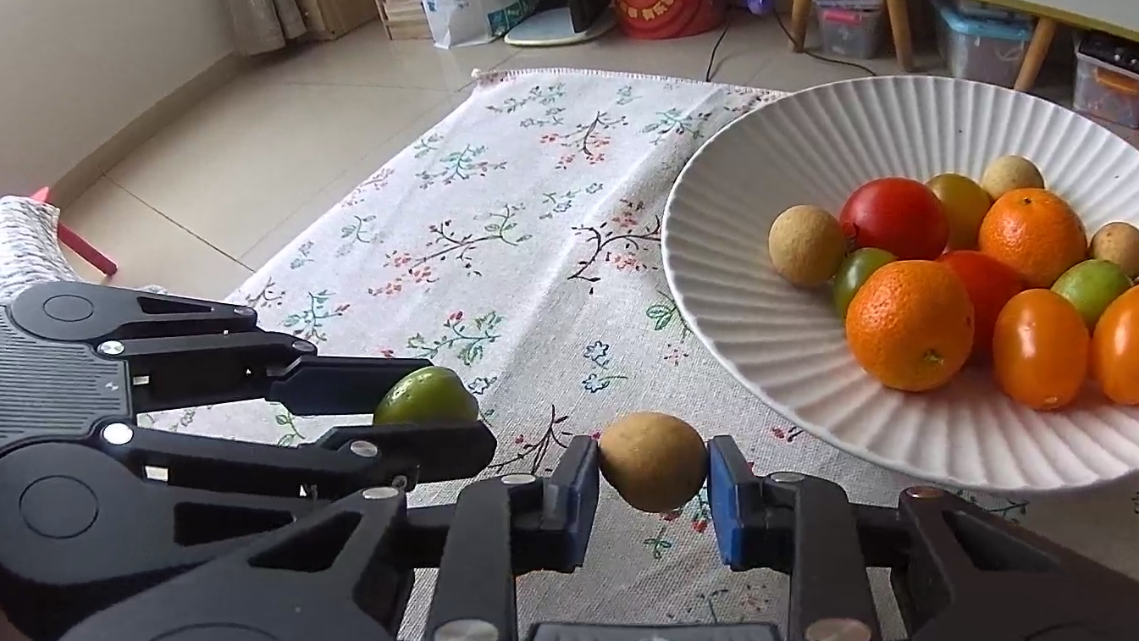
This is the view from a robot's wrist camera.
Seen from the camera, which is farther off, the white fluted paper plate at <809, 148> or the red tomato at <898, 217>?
white fluted paper plate

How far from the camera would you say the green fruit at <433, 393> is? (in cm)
17

